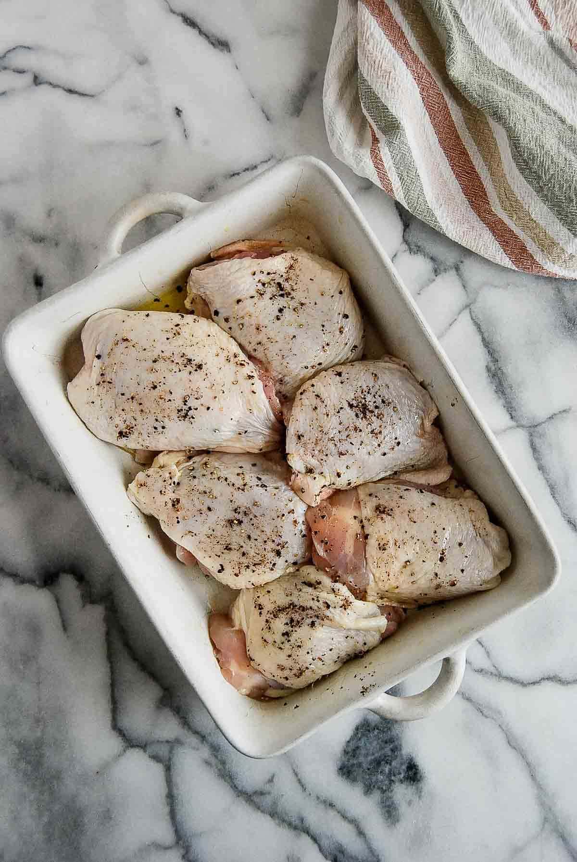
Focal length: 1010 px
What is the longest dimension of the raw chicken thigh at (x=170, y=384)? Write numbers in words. Thirteen centimetres
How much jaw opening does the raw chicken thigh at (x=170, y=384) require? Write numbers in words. Nine centimetres
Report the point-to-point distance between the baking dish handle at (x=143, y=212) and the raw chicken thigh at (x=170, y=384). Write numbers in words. Eleven centimetres
